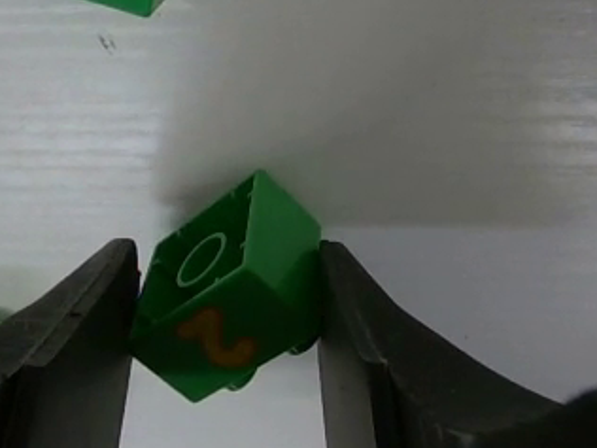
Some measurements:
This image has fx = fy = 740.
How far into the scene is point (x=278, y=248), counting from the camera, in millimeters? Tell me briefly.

Depth: 139 millimeters.

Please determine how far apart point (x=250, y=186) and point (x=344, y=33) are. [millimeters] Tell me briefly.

approx 36 millimeters

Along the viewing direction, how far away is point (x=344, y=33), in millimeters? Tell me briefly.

138 millimeters from the camera.

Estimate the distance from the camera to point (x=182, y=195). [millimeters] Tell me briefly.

Roughly 159 millimeters.

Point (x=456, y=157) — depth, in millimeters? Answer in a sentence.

I'd estimate 150 millimeters.

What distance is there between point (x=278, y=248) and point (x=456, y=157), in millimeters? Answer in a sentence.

They're about 41 millimeters apart.

